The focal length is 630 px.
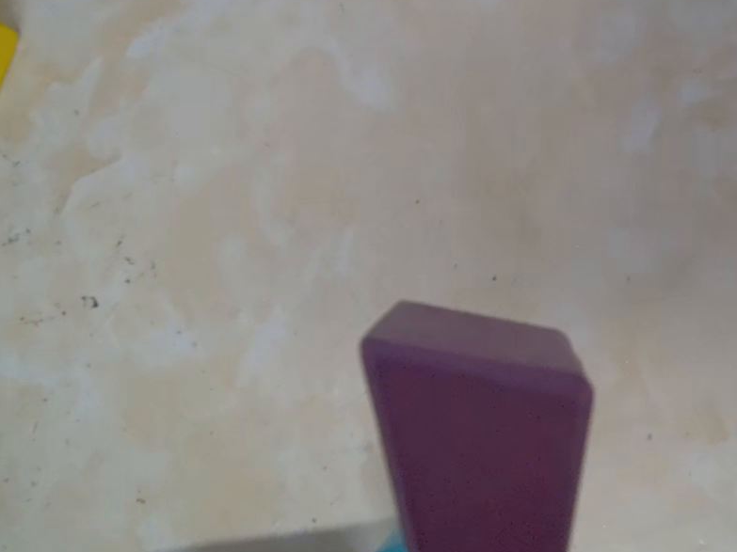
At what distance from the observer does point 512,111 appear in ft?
0.51

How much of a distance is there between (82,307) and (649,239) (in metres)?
0.17

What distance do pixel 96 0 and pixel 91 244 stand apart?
67 millimetres

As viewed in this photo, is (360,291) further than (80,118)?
No

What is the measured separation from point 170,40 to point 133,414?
0.10 metres

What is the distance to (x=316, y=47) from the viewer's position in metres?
0.17

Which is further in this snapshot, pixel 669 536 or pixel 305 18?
pixel 305 18

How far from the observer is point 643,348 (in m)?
0.15

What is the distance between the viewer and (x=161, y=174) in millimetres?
197

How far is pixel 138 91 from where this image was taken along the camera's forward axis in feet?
0.65

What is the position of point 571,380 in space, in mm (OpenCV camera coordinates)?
(20, 9, 59)

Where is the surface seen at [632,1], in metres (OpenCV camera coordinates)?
(0.064, -0.062, 0.140)

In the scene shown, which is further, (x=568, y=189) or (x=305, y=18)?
(x=305, y=18)

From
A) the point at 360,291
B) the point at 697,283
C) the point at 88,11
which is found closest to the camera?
the point at 697,283

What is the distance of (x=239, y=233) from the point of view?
0.617 ft

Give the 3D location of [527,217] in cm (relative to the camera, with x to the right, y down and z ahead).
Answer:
(4.1, -1.4, 15.5)

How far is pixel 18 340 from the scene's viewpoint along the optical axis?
22.1 cm

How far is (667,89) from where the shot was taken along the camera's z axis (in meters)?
0.14

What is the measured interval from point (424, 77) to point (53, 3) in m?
0.12

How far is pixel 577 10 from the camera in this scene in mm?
145

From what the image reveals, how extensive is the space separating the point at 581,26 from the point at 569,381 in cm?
11.4

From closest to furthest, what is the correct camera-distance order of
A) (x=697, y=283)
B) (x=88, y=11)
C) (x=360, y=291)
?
1. (x=697, y=283)
2. (x=360, y=291)
3. (x=88, y=11)

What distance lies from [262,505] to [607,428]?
3.87 inches
